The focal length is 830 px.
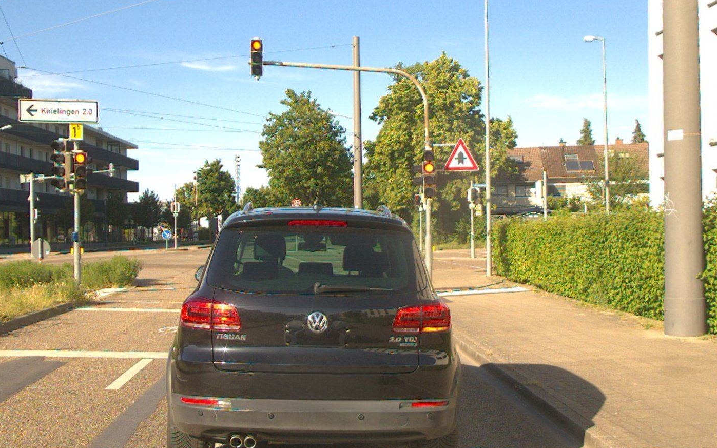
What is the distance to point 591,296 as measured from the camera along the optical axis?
595 inches

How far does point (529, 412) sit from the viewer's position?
285 inches

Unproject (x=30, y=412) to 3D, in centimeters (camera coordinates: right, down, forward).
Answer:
(-274, 150, 683)

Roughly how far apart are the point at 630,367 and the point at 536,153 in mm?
69933

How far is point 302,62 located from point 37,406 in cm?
1368

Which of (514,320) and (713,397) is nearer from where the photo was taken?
(713,397)

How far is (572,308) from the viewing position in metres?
14.5

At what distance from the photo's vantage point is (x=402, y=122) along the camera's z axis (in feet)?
163

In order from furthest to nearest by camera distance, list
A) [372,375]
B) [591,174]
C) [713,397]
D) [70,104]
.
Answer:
1. [591,174]
2. [70,104]
3. [713,397]
4. [372,375]

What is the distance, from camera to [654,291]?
1291cm

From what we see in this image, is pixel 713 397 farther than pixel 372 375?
Yes

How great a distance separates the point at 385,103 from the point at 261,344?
46.9m

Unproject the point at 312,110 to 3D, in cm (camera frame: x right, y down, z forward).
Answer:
(-378, -893, 6806)

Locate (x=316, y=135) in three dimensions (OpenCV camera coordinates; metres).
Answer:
(-3.32, -6.78, 66.11)

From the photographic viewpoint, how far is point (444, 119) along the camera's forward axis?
49795mm

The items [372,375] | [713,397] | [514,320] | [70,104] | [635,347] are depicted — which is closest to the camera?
[372,375]

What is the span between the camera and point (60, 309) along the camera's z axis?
14.8m

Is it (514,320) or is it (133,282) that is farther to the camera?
(133,282)

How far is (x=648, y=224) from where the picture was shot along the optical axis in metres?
12.7

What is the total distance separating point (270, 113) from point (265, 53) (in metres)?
49.7

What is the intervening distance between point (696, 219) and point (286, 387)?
7820 mm

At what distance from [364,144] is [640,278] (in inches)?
1623

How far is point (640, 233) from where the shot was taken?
13.2 metres
